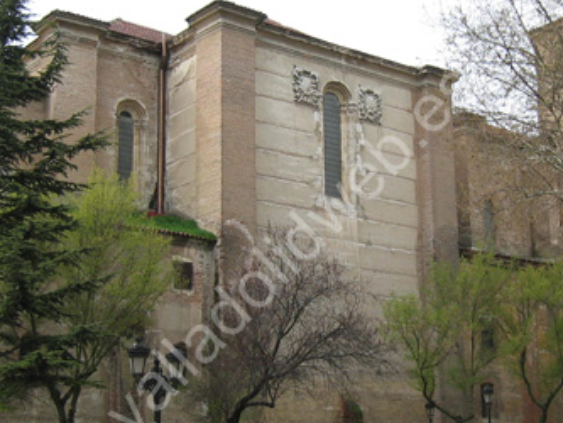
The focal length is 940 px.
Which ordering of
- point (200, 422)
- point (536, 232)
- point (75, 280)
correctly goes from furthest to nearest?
1. point (536, 232)
2. point (200, 422)
3. point (75, 280)

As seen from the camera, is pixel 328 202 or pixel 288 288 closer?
pixel 288 288

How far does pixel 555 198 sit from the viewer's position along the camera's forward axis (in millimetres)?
19922

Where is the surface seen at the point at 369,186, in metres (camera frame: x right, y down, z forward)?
(2.89, -0.81, 30.94)

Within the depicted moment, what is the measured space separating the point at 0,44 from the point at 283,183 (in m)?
12.2

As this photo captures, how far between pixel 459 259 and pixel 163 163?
10.5 m

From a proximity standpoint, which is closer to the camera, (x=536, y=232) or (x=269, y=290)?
(x=269, y=290)

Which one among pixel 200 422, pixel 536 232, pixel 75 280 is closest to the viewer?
pixel 75 280

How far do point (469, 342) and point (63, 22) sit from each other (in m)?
16.4

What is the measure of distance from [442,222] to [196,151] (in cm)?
885

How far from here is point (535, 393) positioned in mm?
33904

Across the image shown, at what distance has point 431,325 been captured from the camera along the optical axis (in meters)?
27.9

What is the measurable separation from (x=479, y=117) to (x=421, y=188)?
14542 millimetres

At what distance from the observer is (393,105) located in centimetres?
3239

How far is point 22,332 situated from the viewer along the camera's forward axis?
75.0ft

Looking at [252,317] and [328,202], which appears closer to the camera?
[252,317]

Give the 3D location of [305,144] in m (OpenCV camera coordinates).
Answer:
(0.75, -2.10, 29.64)

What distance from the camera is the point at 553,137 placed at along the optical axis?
17256 mm

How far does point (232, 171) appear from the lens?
89.3 feet

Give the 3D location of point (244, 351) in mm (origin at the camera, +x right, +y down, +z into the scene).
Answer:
(-794, 3017, 20591)

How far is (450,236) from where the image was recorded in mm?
31691

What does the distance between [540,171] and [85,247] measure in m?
9.61

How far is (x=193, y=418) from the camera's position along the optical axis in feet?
80.8
